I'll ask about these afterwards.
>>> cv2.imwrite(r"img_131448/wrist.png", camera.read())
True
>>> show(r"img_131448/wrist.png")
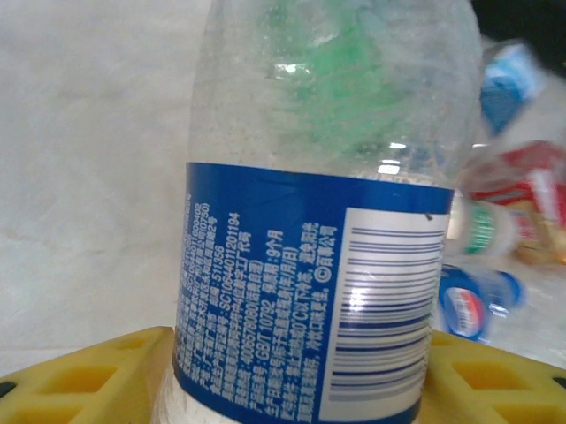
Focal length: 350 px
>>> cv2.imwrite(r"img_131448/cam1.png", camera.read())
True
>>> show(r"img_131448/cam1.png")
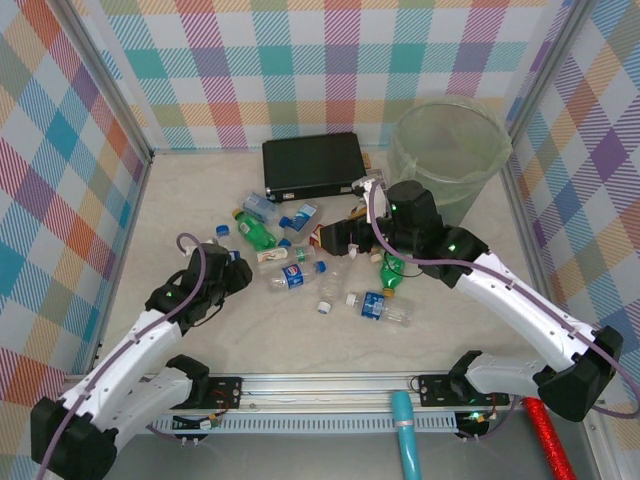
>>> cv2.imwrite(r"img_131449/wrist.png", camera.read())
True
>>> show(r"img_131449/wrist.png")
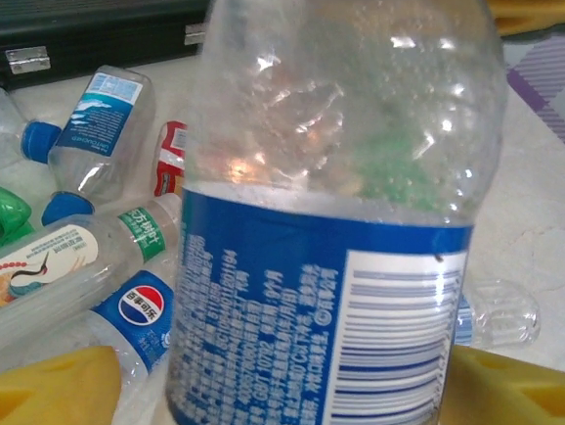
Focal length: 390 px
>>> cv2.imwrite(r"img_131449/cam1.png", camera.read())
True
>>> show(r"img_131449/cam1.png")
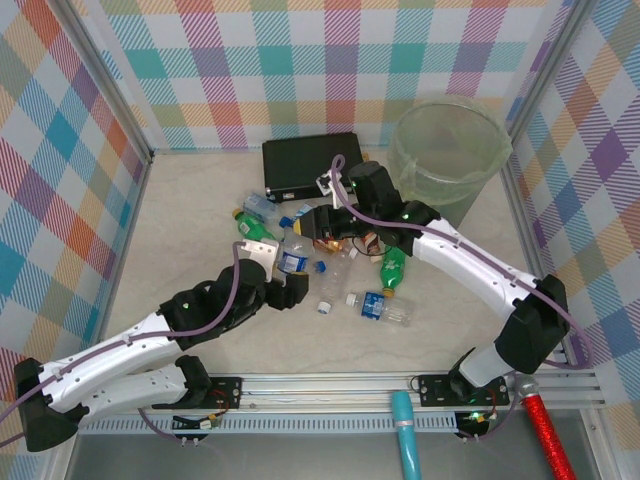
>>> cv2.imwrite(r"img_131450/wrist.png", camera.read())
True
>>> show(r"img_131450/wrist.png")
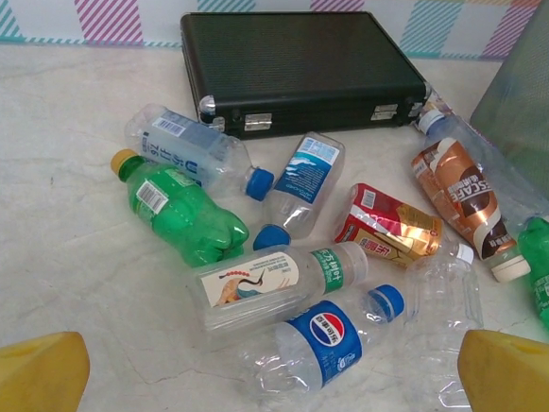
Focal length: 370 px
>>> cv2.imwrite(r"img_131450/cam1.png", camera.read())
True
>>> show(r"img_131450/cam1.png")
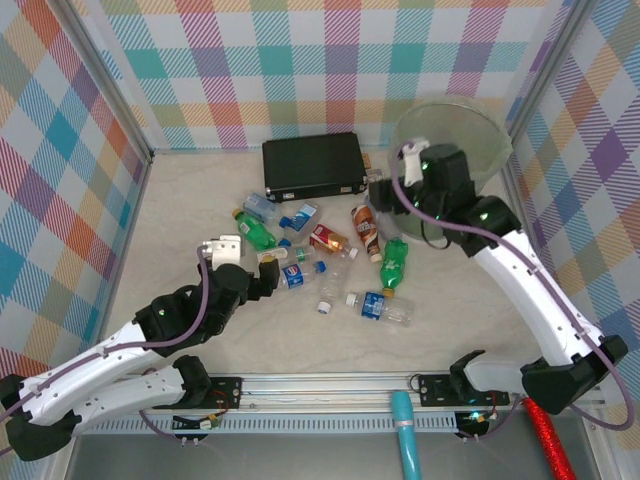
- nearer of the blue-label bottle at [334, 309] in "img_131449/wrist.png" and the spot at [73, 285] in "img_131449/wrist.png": the blue-label bottle at [334, 309] in "img_131449/wrist.png"
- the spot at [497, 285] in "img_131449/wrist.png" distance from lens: 40 cm
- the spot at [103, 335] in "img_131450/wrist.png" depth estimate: 31 cm
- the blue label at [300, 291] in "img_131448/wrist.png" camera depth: 5 cm
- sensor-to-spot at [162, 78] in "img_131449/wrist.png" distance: 41 cm
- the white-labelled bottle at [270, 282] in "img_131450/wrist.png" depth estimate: 29 cm
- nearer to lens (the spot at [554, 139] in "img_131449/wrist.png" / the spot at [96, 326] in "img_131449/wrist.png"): the spot at [96, 326] in "img_131449/wrist.png"
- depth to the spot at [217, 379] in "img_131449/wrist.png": 7 cm
